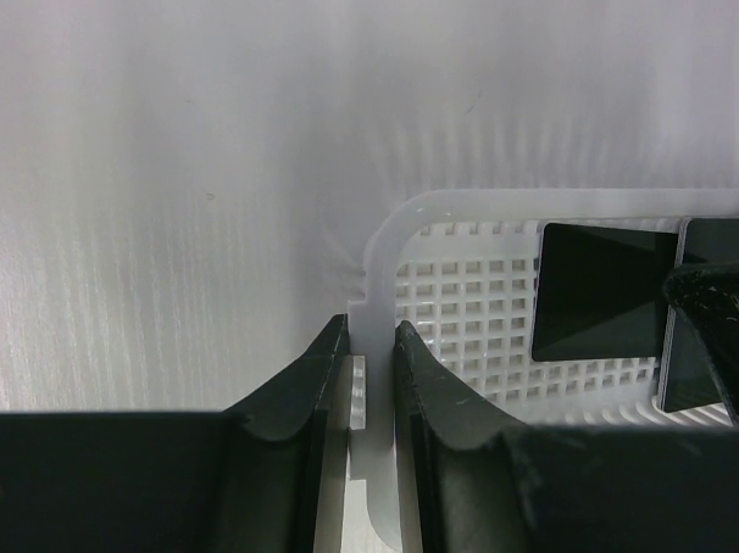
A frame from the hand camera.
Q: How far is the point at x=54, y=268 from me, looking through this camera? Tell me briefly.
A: The estimated depth of the point at x=54, y=268 from the camera is 0.129 m.
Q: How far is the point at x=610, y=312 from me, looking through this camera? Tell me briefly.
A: The estimated depth of the point at x=610, y=312 from the camera is 0.186 m.
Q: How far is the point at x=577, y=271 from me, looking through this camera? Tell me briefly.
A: The estimated depth of the point at x=577, y=271 from the camera is 0.178 m.
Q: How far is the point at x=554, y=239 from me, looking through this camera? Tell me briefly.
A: The estimated depth of the point at x=554, y=239 from the camera is 0.173 m.
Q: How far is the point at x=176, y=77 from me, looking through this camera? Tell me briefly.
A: The estimated depth of the point at x=176, y=77 from the camera is 0.131 m.
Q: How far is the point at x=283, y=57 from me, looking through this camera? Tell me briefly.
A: The estimated depth of the point at x=283, y=57 from the camera is 0.140 m.
